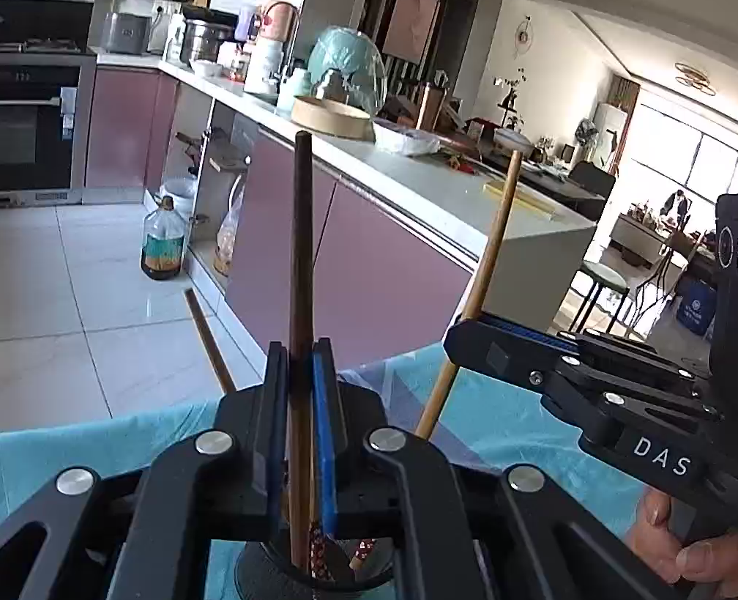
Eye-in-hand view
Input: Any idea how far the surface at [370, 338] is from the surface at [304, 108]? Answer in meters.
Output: 0.608
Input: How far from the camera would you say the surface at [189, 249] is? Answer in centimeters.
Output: 173.1
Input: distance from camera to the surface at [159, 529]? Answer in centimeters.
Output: 6.4
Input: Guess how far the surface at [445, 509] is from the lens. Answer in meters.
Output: 0.072
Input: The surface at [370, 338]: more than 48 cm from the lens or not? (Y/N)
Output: Y
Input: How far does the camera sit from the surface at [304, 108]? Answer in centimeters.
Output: 108.0
